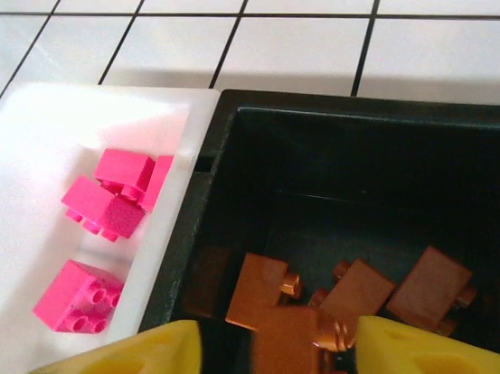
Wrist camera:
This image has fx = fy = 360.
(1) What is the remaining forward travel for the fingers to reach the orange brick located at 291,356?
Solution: 0.024 metres ahead.
